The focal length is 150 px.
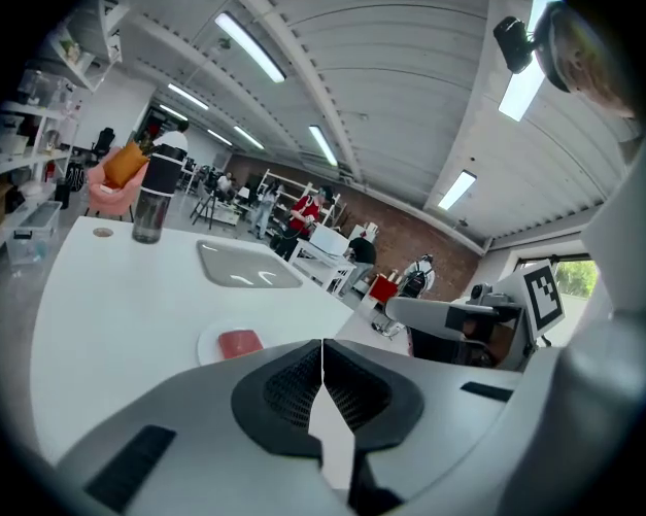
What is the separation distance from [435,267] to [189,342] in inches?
172.14

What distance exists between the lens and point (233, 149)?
15.856 ft

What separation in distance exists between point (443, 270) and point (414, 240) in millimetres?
1043

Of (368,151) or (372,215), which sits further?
(372,215)

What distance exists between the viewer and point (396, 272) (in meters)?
3.661

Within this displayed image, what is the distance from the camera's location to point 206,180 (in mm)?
4599

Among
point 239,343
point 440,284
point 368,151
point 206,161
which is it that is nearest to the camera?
point 239,343

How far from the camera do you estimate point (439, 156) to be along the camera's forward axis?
6.020 ft

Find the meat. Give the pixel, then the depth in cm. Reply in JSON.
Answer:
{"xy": [239, 343], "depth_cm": 20.8}

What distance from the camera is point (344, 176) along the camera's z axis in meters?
3.972

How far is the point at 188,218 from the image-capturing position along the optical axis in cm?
243.5

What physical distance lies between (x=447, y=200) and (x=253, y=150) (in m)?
6.154

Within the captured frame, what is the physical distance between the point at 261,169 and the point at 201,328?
21.822ft

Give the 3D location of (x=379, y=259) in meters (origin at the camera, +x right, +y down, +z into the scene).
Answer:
(1.457, 0.024, 3.884)

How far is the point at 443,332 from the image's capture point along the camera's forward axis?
0.113 meters

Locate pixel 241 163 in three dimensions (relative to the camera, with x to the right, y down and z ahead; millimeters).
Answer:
(-3207, -3772, 5235)

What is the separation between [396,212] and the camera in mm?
3799

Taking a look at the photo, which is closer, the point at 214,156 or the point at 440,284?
the point at 440,284
